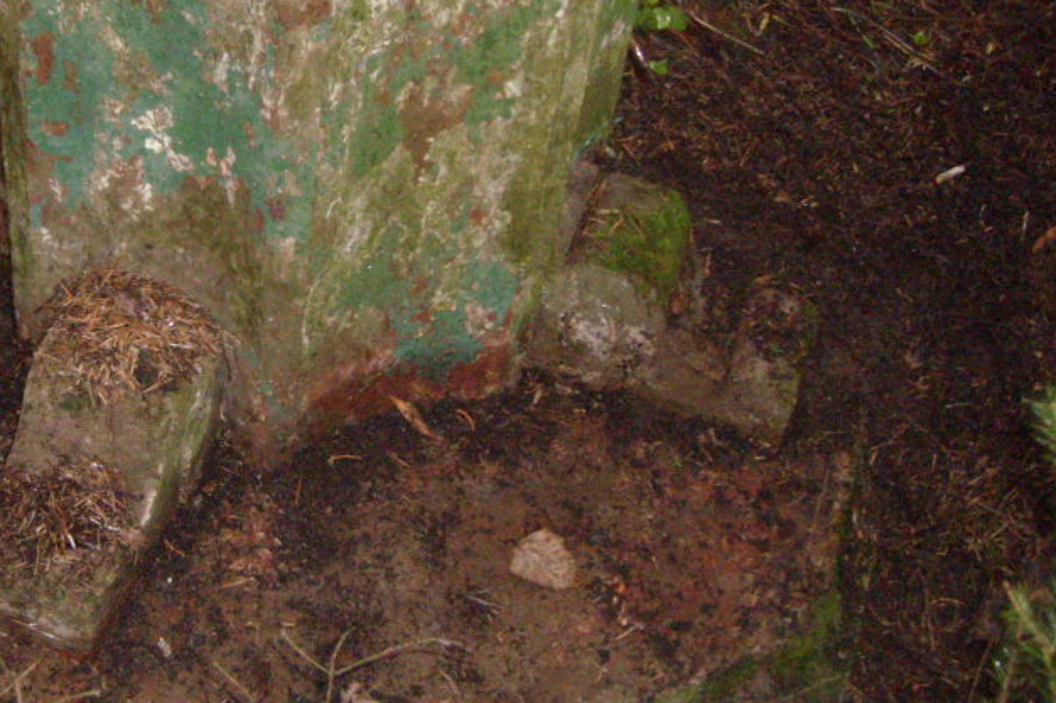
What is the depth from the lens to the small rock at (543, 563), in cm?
151.8
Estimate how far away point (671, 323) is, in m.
1.606
